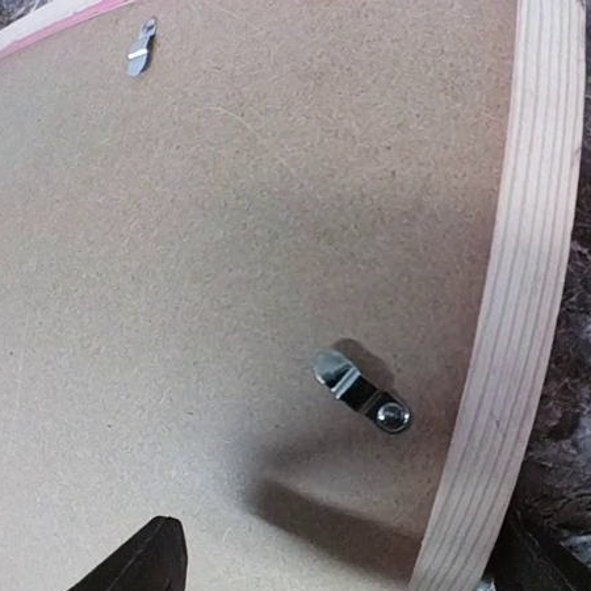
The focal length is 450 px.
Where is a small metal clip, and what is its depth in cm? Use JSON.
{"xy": [334, 371], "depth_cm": 10.9}
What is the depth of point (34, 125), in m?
0.166
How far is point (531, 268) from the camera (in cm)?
9.0
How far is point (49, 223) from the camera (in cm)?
15.5
